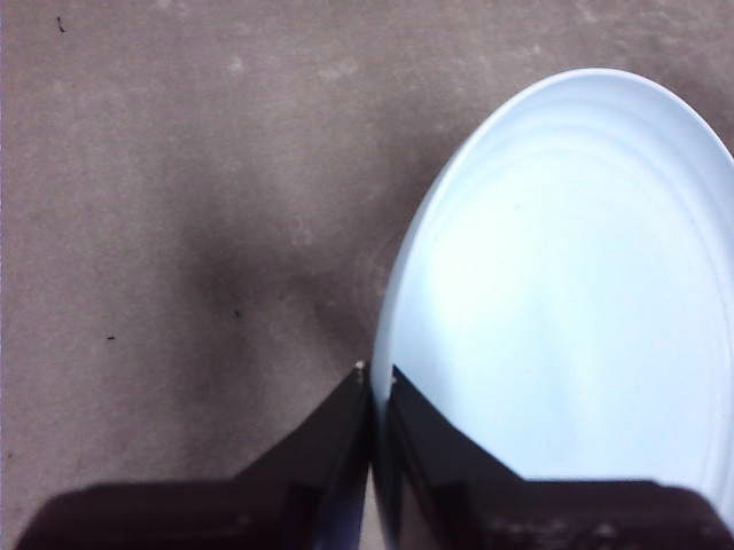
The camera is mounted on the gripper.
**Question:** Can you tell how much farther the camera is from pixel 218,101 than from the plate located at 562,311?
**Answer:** 20.3 cm

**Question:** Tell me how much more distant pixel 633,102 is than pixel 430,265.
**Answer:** 2.4 cm

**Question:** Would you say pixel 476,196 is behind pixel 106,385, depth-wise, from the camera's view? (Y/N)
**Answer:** N

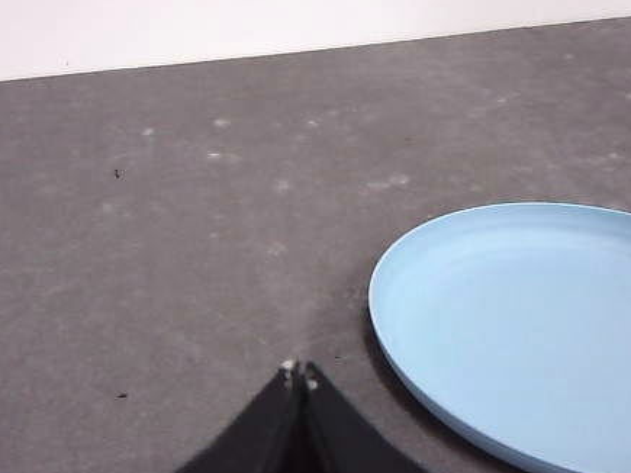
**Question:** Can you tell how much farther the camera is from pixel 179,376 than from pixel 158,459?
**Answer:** 4.2 cm

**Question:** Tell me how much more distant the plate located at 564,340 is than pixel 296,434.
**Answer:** 21.2 cm

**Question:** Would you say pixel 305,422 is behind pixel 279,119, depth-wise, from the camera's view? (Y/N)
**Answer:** N

